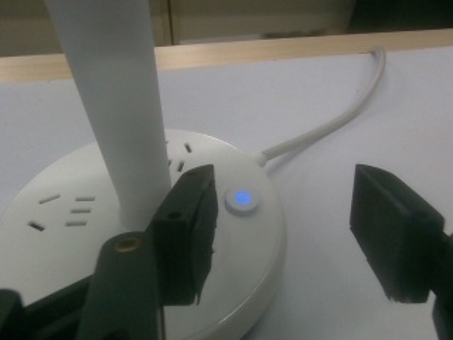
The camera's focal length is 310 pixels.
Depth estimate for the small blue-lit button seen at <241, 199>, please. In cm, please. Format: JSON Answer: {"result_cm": 13.7}
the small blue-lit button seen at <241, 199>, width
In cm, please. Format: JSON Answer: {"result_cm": 1.4}
